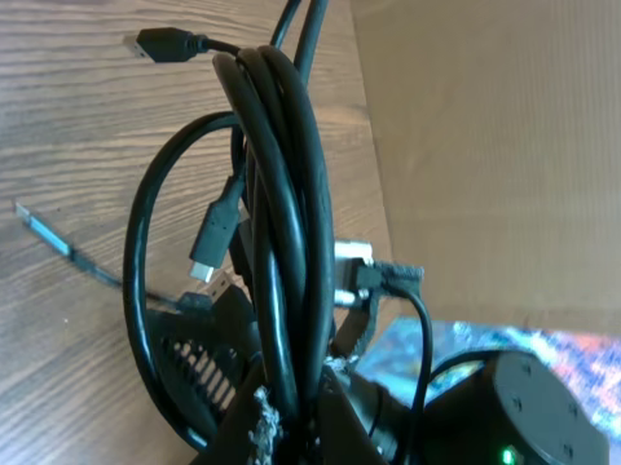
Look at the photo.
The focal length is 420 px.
Prompt: Estimate the extra distance from the camera to the point at (597, 278) compared with the point at (320, 421). Report lengths in millimetres. Roughly is fine. Say it as you would aloud.
Response: Six hundred five millimetres.

Prompt: What's the distance to the point at (89, 243) from the camera position? Report lengths in millimetres. Roughly is fine. Say it as you would aloud.
Response: Three hundred fifty-six millimetres.

Prompt: does the point at (471, 204) exceed 1000 millimetres in distance from the camera
Write 1 for yes and 0 for no.
Response: 0

Prompt: What's the distance to the point at (536, 270) from the camera position? Report lengths in millimetres. Roughly is fine. Say it as you would aloud.
Response: Seven hundred nineteen millimetres.

Prompt: Is the point at (607, 212) less than 480 millimetres away from where the picture was taken? Write 1 for yes and 0 for no.
Response: 0

